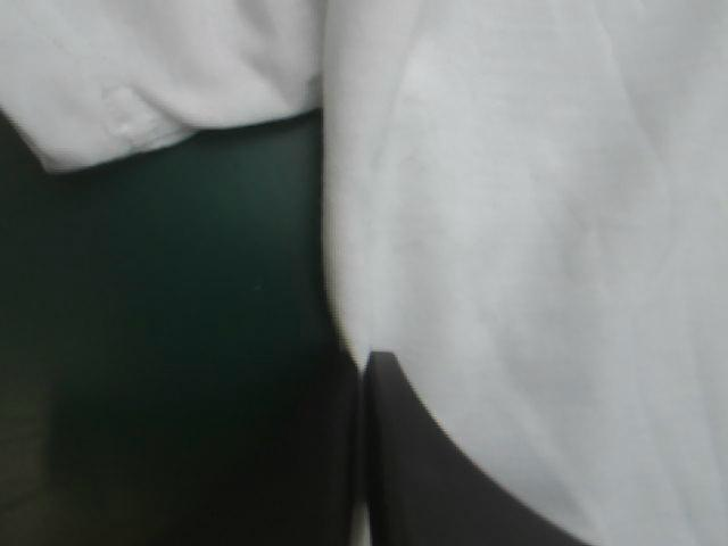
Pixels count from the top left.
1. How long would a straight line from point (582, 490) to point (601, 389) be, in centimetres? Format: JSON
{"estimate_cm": 2.3}
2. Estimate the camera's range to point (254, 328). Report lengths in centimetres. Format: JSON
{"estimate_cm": 11.9}
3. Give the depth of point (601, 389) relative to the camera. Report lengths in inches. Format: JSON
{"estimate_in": 5.0}
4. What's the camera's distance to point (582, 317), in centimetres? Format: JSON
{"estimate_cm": 12.7}
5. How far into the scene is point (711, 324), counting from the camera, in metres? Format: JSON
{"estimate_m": 0.133}
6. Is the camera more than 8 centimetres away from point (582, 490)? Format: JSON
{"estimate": true}
